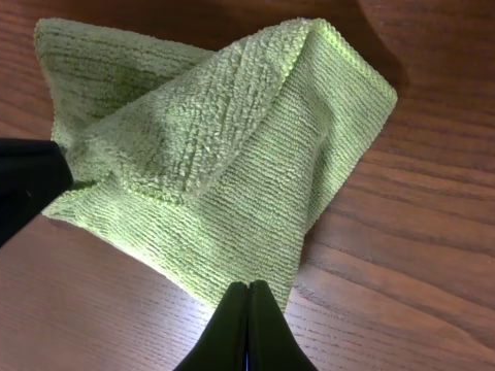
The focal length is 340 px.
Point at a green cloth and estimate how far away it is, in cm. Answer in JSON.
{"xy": [215, 139], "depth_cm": 11.9}
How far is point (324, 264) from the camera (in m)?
0.178
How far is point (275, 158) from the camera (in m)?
0.133
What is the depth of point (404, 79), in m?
0.150
